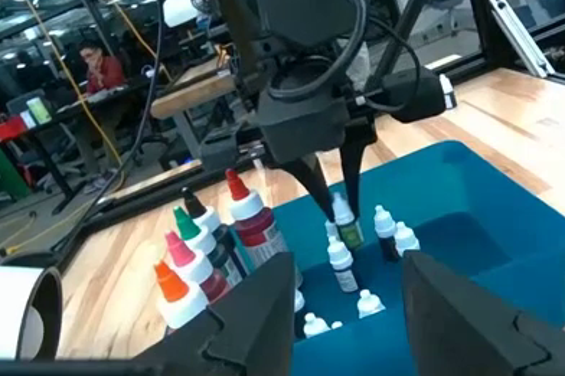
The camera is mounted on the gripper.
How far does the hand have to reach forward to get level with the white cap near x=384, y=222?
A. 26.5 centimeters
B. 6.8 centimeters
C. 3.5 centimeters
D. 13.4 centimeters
A.

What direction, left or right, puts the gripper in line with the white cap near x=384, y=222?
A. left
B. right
B.

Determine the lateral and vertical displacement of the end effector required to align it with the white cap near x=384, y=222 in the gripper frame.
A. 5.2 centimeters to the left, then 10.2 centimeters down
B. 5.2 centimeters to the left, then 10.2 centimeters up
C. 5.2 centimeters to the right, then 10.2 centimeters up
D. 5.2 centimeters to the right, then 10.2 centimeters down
D.

